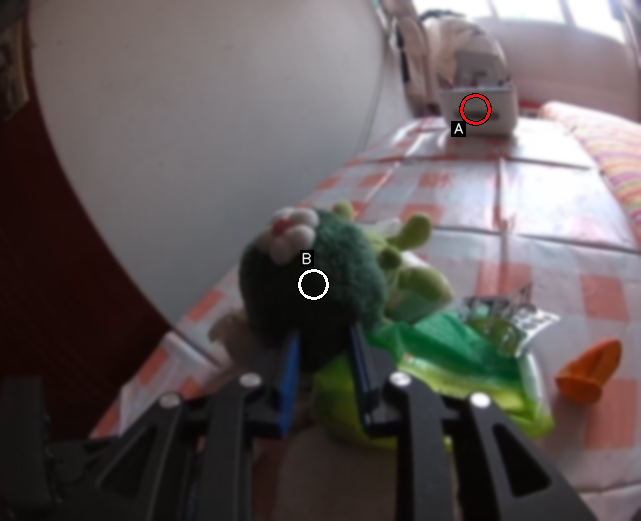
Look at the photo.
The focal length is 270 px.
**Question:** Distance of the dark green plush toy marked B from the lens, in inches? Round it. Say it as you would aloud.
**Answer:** four inches

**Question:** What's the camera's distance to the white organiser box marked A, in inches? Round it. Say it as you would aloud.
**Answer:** eighteen inches

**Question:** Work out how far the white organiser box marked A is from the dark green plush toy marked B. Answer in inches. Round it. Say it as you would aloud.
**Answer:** twenty-four inches

